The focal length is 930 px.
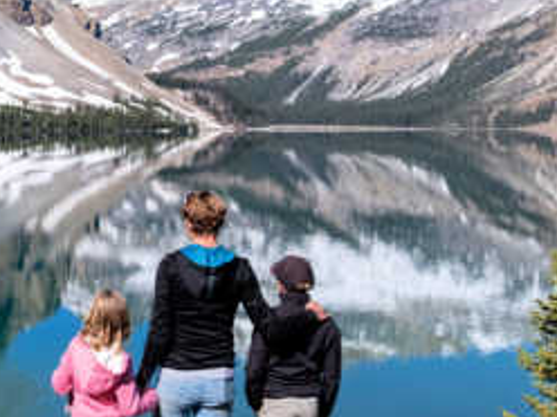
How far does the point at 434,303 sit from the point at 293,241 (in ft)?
71.9

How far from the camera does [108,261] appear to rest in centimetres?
6008

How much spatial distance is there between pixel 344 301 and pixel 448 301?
519 centimetres

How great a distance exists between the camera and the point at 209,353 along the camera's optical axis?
9439 mm

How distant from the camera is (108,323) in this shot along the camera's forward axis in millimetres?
9339

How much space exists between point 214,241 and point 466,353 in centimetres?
3260

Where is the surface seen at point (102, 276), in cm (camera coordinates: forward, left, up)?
(5529, 1051, -410)

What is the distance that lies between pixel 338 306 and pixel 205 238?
40102 millimetres

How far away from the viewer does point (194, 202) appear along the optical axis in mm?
9080

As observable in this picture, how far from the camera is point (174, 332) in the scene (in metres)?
9.43

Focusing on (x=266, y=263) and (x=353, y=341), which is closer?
(x=353, y=341)

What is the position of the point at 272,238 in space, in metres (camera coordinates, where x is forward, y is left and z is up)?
(70.62, 0.64, -2.16)

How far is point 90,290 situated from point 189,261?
4308 cm

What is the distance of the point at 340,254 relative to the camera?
66429 mm

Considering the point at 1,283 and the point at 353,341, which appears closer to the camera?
the point at 353,341

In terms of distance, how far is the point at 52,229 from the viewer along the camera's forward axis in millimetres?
71261

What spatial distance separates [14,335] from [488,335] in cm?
2082

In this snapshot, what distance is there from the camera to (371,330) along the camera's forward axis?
43.9 m

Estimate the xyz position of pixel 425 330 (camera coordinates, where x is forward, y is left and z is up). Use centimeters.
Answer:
(4414, -621, -528)

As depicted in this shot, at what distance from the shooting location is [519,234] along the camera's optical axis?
76523 millimetres
